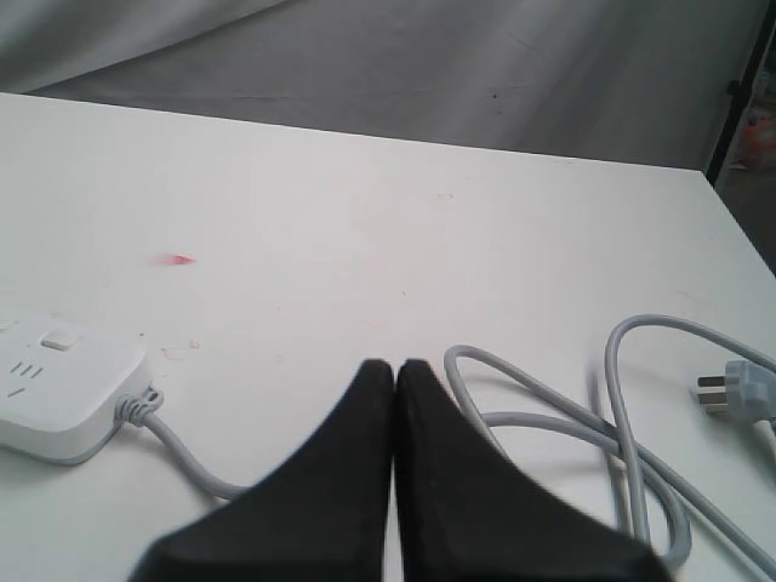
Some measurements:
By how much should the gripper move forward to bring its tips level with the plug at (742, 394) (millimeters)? Approx. 197 mm.
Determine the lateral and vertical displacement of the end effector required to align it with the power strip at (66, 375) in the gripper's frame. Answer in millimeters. 165 mm left; 88 mm down.
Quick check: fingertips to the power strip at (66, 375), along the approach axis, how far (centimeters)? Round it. 17 cm forward.
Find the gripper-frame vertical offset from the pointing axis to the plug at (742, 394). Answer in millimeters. 118 mm down.
